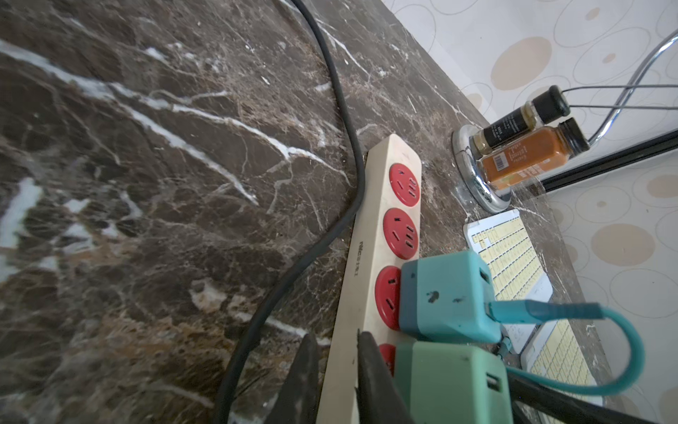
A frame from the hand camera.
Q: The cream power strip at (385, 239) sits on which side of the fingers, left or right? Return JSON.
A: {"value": "right"}
